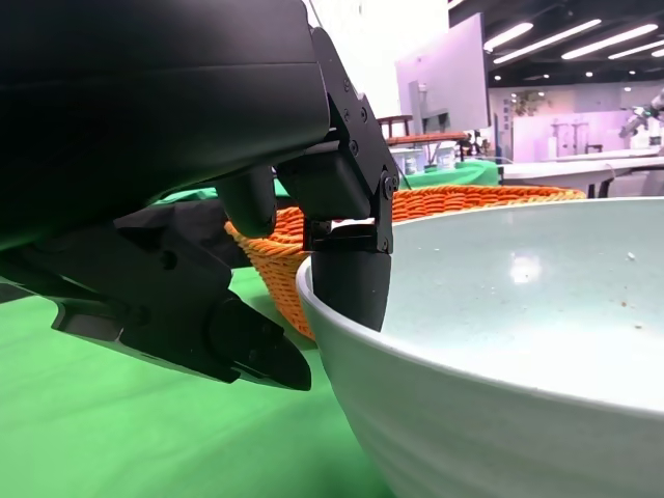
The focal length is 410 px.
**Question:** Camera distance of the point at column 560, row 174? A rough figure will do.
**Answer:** In camera coordinates, the point at column 560, row 174 has a depth of 1197 mm.

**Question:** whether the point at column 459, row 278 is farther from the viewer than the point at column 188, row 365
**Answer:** yes

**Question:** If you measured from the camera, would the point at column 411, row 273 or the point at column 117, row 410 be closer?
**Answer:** Of the point at column 411, row 273 and the point at column 117, row 410, nearest the camera position is the point at column 411, row 273.

